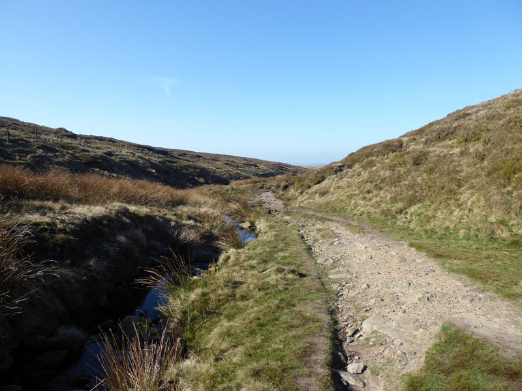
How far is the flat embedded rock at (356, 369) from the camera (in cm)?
484.0
